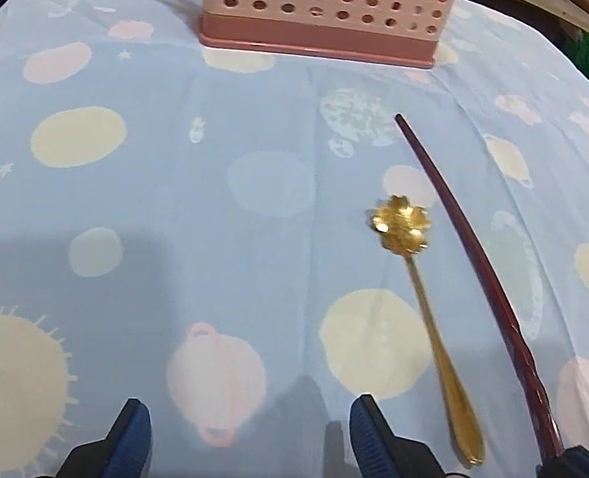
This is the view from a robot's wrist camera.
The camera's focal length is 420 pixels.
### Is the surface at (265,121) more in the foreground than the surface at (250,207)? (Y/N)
N

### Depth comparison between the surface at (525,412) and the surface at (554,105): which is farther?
Probably the surface at (554,105).

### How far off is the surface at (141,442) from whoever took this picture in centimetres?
10.1 centimeters, roughly.

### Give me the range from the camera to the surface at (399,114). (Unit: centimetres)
Approximately 25.1 centimeters.

